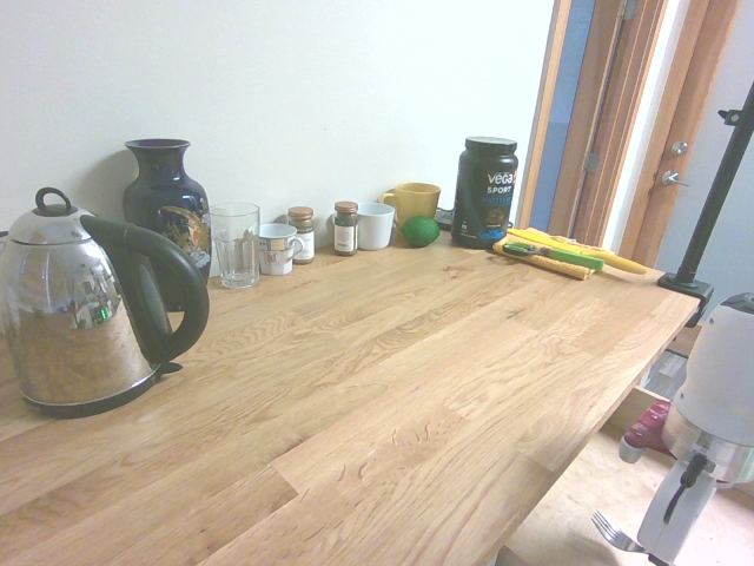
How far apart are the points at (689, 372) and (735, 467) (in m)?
0.093
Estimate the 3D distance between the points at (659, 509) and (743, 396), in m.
0.130
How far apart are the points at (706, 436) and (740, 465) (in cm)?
3.7
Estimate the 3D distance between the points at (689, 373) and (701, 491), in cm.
10.9
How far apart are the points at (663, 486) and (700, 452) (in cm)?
4.9
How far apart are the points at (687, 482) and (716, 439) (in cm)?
5.2
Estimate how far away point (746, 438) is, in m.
0.416
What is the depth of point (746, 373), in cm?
39.8
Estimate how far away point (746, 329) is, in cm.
39.5
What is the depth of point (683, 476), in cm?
42.4
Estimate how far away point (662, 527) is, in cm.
43.0
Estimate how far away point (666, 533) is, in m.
0.428
